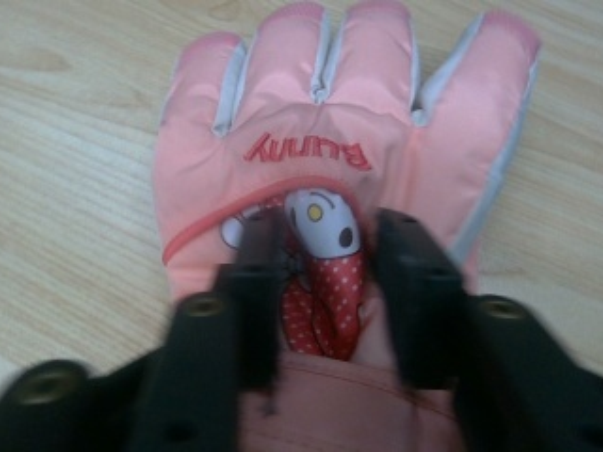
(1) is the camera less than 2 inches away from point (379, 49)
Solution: no
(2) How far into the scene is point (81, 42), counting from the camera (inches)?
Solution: 6.2 inches
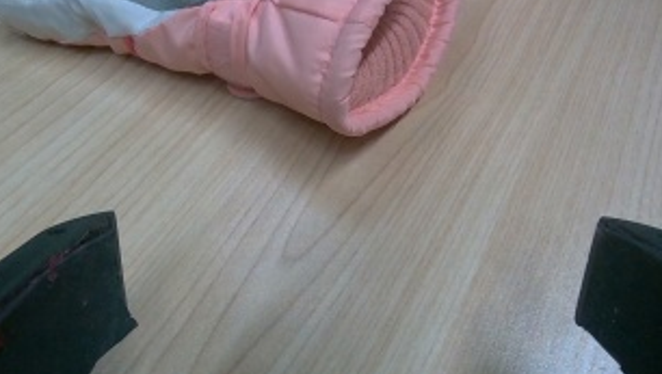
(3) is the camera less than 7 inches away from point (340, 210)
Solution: yes
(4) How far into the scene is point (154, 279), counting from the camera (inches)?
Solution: 5.0 inches
